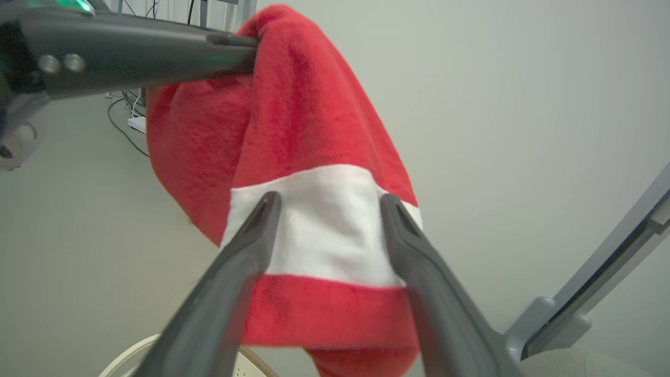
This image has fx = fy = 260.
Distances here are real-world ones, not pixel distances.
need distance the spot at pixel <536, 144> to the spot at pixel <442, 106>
20 cm
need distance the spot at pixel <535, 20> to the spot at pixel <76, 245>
116 cm
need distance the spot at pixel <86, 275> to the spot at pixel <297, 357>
54 cm
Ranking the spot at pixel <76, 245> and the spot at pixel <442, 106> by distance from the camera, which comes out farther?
The spot at pixel <76, 245> is the farther one.
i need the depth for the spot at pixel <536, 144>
Somewhere near 50 cm.
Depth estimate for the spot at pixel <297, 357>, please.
About 55 cm from the camera.
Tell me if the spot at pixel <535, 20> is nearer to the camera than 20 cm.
No
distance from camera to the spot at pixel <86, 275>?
59 cm or so.
